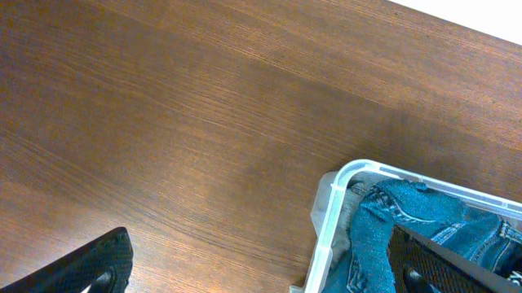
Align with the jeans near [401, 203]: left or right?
That's right.

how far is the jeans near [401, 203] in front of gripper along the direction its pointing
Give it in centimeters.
Roughly 12.4 cm.

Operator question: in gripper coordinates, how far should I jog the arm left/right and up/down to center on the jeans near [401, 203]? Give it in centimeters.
You'd move 12.9 cm to the right and 8.0 cm down.

